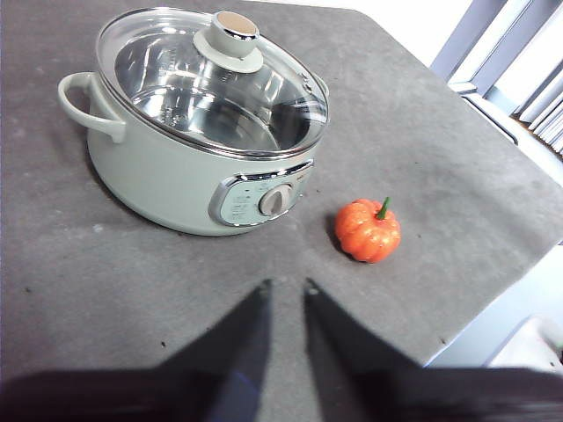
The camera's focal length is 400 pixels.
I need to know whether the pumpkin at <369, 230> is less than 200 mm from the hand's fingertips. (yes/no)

No.

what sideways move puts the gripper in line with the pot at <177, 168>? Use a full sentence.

Relative to the jaws, the side-to-side position of the pot at <177, 168> is 3.8 in left.

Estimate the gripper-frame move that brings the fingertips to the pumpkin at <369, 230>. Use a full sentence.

It's 3.9 in right, 4.7 in down and 12.9 in forward in the gripper's frame.

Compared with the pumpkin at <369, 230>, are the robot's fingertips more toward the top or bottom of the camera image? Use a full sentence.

The robot's fingertips are nearer the bottom of the camera image than the pumpkin at <369, 230>.

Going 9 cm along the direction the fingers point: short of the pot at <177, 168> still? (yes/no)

Yes.

